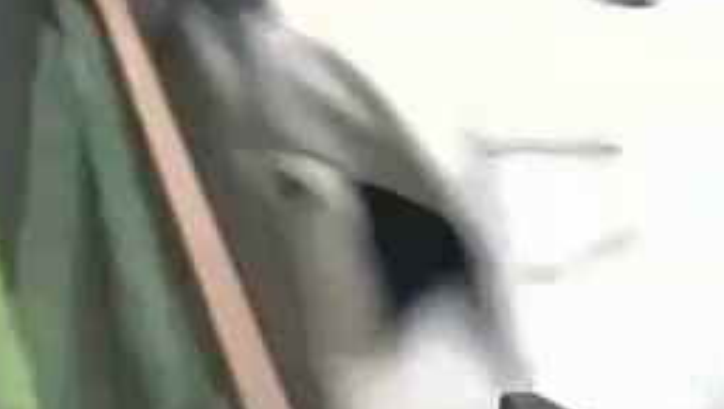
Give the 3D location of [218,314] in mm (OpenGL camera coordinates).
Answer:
(-40, -31, -250)

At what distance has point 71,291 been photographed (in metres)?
0.227

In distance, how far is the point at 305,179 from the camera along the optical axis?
28.9cm

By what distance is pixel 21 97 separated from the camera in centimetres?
24.1

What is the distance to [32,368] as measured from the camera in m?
0.212

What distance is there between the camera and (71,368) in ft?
0.717

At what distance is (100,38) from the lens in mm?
265

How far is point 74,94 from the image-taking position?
25.2 cm

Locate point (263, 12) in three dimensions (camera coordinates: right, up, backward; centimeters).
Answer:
(-3.1, 5.8, -28.4)

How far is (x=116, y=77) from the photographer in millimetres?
263

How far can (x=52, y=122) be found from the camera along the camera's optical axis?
24.4 centimetres
